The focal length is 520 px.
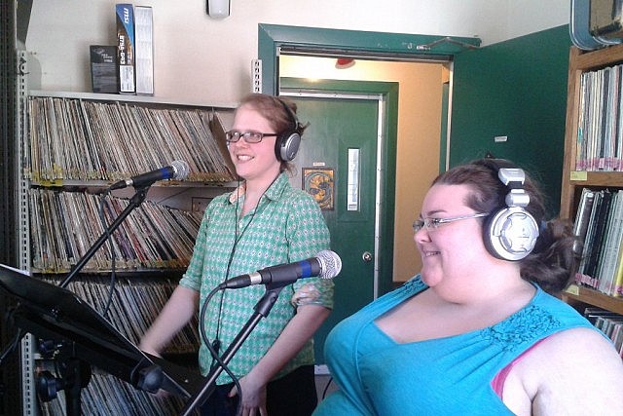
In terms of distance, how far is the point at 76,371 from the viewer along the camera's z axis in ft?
3.90

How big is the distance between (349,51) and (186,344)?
1.61m

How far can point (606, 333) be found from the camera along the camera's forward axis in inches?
59.6

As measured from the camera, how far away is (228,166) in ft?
7.32

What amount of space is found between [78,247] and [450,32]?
2064mm

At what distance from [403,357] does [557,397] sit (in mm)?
279

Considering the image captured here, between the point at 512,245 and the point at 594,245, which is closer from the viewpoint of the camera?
the point at 512,245

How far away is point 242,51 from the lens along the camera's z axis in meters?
2.48

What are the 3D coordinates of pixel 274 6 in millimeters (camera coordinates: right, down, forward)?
(-179, -965, 2502)

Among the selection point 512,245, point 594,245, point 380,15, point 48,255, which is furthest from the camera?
point 380,15

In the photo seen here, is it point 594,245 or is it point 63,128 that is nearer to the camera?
point 594,245

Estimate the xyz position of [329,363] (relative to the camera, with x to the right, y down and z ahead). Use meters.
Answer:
(0.04, 0.37, 1.23)

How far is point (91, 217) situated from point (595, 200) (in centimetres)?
182

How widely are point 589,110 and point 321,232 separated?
87 cm

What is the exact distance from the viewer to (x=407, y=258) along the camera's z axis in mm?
3756

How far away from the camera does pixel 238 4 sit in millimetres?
2459

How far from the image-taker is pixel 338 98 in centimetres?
356

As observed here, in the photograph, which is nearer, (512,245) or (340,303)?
(512,245)

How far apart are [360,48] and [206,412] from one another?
6.11 ft

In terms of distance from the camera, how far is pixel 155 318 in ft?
7.23

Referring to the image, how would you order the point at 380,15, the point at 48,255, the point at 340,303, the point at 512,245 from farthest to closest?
the point at 340,303
the point at 380,15
the point at 48,255
the point at 512,245

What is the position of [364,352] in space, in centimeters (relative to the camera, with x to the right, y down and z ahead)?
(11, 31, 113)

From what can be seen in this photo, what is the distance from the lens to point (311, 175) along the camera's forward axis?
3.55 meters
